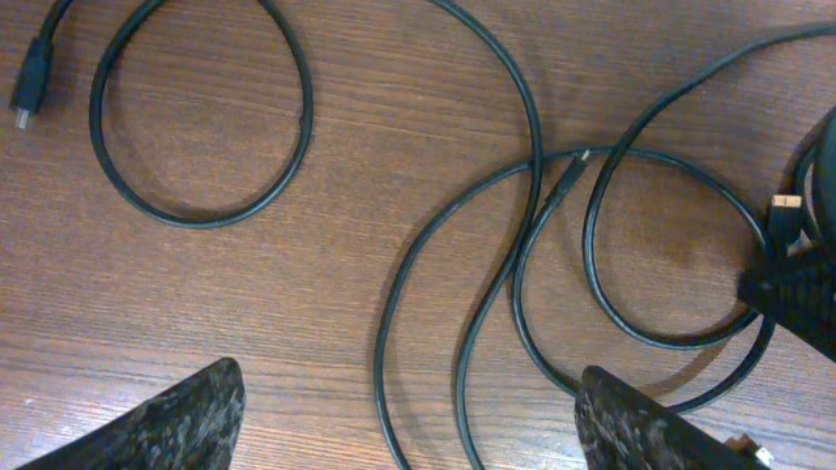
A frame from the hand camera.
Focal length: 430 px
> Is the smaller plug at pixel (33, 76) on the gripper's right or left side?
left
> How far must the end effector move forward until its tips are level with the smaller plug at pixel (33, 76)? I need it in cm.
17.5
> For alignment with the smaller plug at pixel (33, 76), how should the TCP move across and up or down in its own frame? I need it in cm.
left 21.2, up 4.9
